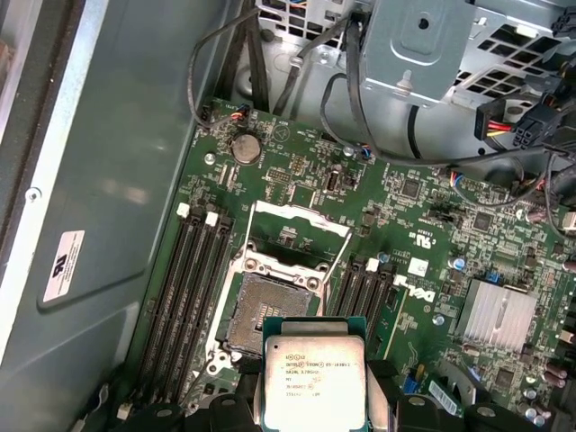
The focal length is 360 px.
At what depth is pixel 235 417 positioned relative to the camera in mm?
98

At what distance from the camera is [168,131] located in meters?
0.216

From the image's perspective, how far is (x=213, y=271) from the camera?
0.257 metres

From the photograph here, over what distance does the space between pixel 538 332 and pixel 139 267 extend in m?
0.292

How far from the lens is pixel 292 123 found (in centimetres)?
25.8

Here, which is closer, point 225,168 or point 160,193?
point 160,193

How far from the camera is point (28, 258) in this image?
112 millimetres

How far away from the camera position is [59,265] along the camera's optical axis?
5.79 inches

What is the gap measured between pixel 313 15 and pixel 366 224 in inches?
5.74

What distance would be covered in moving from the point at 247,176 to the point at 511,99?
7.17 inches

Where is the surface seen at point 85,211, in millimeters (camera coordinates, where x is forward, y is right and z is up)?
(154, -88, 4)

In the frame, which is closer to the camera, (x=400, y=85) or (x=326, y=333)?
(x=326, y=333)

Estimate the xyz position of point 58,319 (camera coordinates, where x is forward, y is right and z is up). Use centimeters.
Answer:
(15.9, -10.4, -4.4)

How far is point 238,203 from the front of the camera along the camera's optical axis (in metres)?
0.259

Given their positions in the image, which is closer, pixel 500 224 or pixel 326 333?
pixel 326 333

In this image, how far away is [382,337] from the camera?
252 millimetres

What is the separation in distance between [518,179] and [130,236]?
0.271 metres
